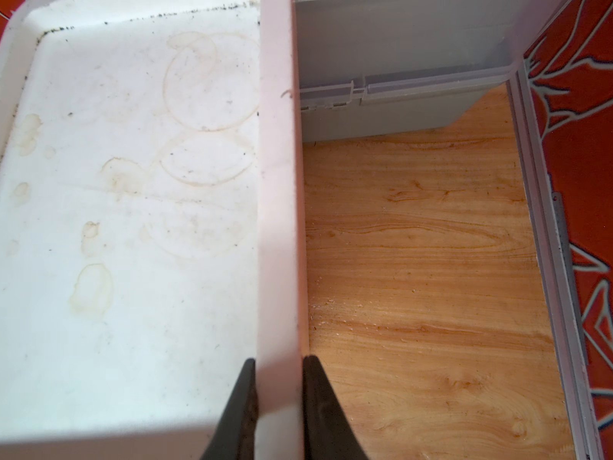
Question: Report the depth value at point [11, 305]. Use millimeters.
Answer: 113 millimeters.

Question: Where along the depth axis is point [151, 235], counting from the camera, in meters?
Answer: 0.119 meters.

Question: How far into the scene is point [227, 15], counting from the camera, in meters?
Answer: 0.150 meters.

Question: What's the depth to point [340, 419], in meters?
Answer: 0.068 meters.

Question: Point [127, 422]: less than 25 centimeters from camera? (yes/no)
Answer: Yes.

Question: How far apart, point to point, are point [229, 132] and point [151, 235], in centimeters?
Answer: 6.2 centimeters.

